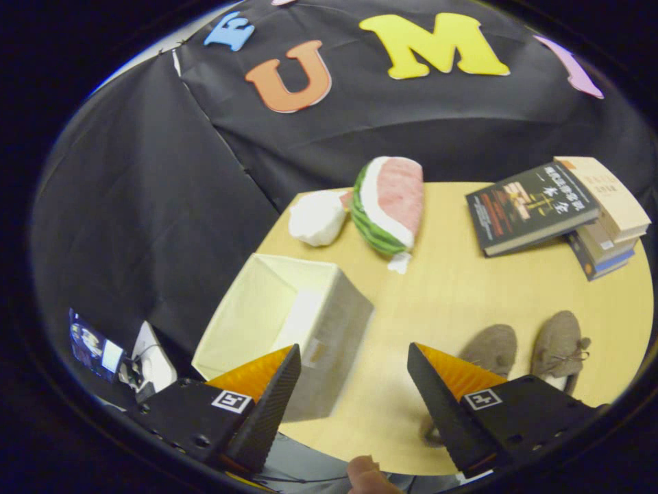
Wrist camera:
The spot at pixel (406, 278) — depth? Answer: 408 millimetres
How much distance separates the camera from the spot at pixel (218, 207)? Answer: 921 millimetres
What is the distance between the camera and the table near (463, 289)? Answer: 333 millimetres
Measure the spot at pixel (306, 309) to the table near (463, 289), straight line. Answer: 316 millimetres
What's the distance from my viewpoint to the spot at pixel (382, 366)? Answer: 307 millimetres
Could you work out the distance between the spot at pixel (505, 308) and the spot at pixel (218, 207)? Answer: 1088 millimetres
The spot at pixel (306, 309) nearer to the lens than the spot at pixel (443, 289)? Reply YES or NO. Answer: NO
